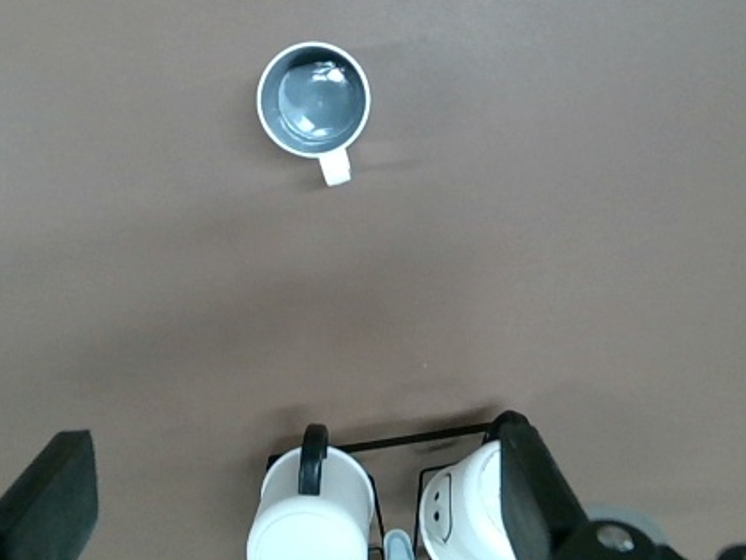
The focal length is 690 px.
> How far forward until the jaws are level with the cup near (309, 534)? A rough figure will do. Don't use digits.
two hundred ninety millimetres
